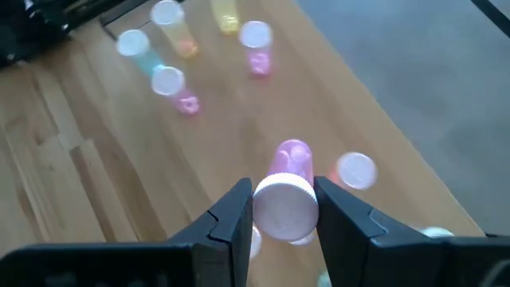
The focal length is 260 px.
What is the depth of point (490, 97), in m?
1.244
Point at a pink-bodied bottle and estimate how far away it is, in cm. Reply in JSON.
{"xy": [169, 80], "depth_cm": 21.8}
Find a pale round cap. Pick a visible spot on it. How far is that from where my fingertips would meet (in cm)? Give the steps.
Where the fingertips would meet: pixel (285, 187), depth: about 10.9 cm
Pale round cap: pixel (285, 207), depth: about 9.7 cm
Forward = object depth - fingertip depth = 9.7 - 10.9 = -1.2 cm
Right of the fingertips: about -0.1 cm
Down from the fingertips: about 0.6 cm
Total distance = sqrt(forward^2 + right^2 + down^2) = sqrt((-1.2)^2 + (-0.1)^2 + 0.6^2) = 1.3 cm
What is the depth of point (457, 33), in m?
1.329
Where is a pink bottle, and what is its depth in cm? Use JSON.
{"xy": [256, 34], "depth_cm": 22.2}
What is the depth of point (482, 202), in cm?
114.1
